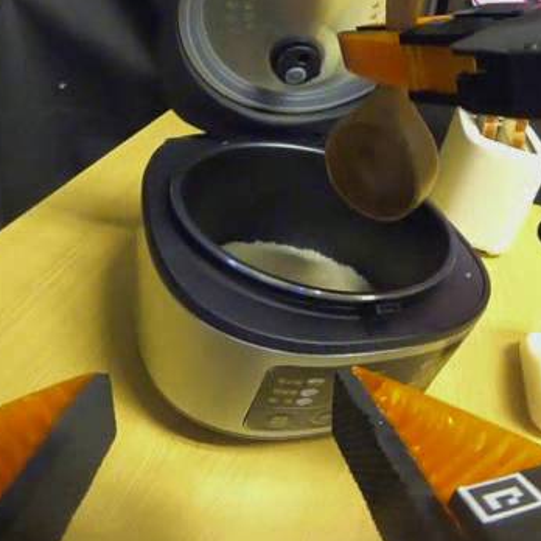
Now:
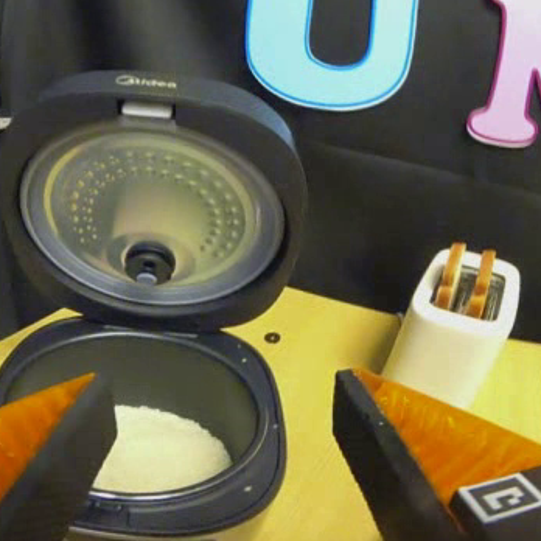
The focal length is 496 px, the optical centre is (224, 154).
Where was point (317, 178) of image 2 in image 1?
hidden
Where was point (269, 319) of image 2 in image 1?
hidden
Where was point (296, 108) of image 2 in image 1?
out of view
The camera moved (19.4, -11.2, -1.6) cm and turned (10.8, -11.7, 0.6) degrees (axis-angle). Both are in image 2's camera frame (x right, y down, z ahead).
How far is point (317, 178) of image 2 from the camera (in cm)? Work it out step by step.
Match in image 1: hidden, so can't triangulate
Estimated depth ≈ 77.9 cm
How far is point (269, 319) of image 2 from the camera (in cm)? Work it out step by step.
Match in image 1: hidden, so can't triangulate
Estimated depth ≈ 68.1 cm
